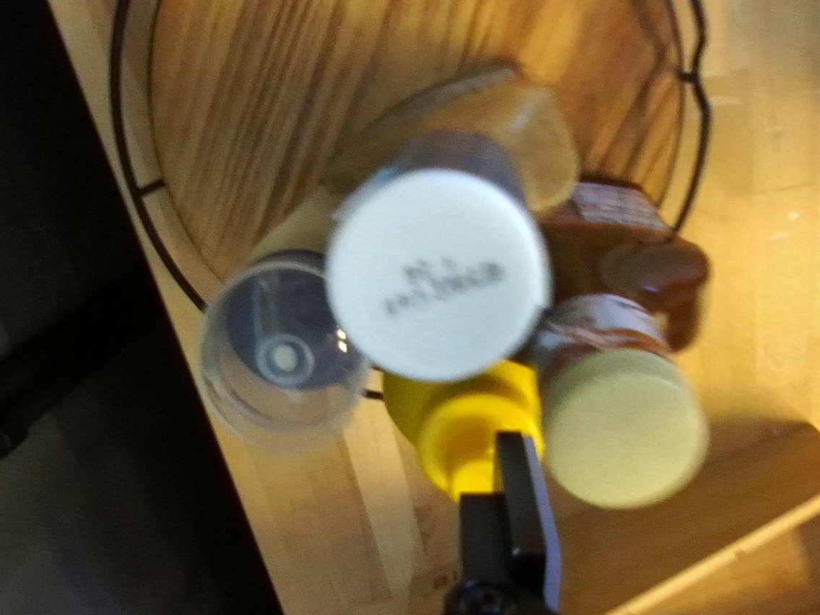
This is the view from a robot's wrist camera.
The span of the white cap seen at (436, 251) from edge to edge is 1.6 inches.
